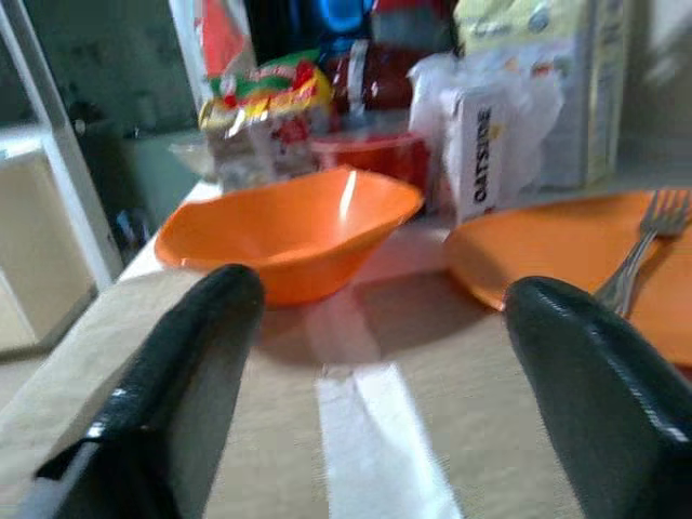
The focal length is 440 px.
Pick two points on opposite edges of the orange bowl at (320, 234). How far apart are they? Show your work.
Actual size ≈ 14.3 cm
Edge pixels: (186, 267), (415, 212)
Size in pixels = sqrt((415 - 186)^2 + (267 - 212)^2) = 236 px
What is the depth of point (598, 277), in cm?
28.3
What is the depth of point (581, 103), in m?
0.41
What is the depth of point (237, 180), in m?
0.51
